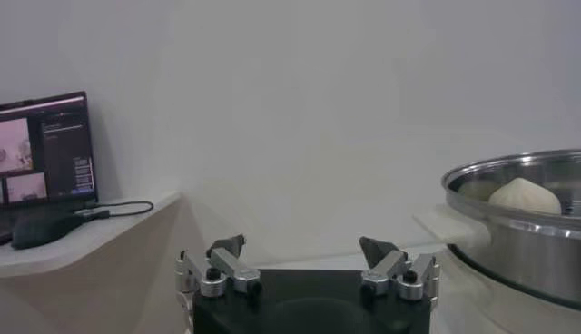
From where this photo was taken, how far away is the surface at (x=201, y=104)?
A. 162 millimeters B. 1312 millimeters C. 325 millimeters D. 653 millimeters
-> D
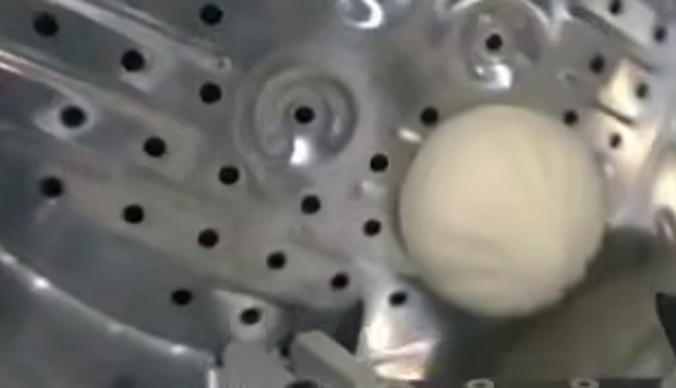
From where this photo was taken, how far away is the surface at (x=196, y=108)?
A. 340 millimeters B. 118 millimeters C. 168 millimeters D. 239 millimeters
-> D
